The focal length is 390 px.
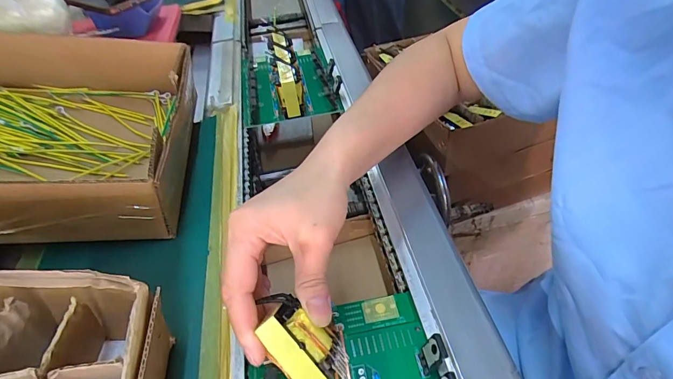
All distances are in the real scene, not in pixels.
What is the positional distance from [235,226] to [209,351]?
9.5cm

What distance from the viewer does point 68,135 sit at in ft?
1.34

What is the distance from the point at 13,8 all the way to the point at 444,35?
1.624 ft

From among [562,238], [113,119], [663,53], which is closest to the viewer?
[663,53]

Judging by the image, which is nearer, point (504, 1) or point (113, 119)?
point (504, 1)

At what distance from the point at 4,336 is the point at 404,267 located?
0.25 metres

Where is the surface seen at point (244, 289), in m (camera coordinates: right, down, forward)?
(-0.052, 0.057, 0.221)

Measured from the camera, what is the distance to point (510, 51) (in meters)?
0.30

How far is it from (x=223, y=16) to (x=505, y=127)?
1.788 ft

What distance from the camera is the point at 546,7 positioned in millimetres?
269

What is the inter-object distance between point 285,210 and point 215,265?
10.7cm

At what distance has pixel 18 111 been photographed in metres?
0.42

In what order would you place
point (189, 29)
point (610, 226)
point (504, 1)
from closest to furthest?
point (610, 226) → point (504, 1) → point (189, 29)

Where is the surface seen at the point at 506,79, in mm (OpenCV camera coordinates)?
(138, -89, 315)

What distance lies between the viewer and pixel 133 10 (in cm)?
56.9

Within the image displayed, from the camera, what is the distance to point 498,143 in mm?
509

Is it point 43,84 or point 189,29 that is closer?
point 43,84

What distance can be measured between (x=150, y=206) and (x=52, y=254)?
122 millimetres

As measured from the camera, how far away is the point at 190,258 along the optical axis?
13.42 inches

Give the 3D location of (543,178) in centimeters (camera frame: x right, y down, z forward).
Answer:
(34.0, -1.8, 63.7)

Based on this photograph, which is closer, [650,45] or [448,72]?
[650,45]

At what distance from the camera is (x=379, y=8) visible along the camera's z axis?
117.7cm

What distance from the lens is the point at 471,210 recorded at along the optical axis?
0.49m
